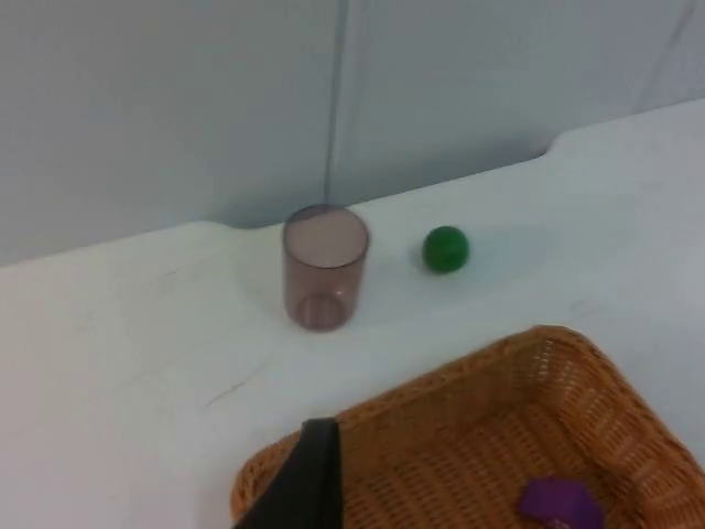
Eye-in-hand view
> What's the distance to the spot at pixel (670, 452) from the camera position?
478 mm
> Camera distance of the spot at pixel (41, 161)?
568 mm
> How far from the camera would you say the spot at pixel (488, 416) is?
548 mm
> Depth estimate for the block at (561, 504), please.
477 mm
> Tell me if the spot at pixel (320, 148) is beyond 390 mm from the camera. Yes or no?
yes
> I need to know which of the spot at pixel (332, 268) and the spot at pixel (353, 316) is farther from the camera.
the spot at pixel (353, 316)
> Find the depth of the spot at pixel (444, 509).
497 mm
